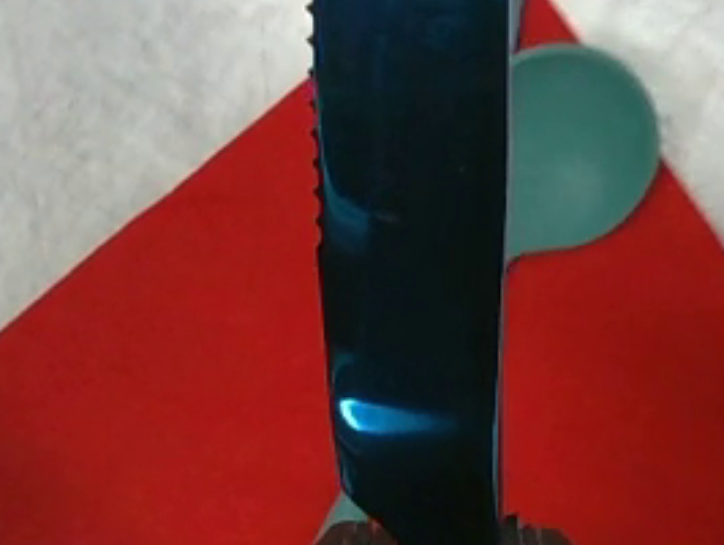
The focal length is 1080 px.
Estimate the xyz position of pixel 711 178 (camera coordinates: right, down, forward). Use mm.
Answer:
(75, -20, 229)

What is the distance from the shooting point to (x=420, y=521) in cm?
12.5

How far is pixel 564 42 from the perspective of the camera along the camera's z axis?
236 mm

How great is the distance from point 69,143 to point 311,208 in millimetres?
62

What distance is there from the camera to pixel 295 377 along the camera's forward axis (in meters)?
0.25

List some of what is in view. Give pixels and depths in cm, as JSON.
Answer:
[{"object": "blue knife", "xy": [409, 153], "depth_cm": 10.9}]

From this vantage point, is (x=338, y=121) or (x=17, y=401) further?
(x=17, y=401)

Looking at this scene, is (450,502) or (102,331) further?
(102,331)

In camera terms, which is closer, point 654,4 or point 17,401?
point 654,4

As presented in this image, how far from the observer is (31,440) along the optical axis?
0.27 metres

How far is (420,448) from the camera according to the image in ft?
0.40

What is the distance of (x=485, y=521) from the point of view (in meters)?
0.12

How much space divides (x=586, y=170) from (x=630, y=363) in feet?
0.14

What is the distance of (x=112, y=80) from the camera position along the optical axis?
0.26m

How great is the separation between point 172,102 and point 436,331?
0.16 meters

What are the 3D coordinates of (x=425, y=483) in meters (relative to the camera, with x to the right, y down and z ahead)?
(0.007, 0.024, 0.123)

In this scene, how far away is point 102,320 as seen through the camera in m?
0.27
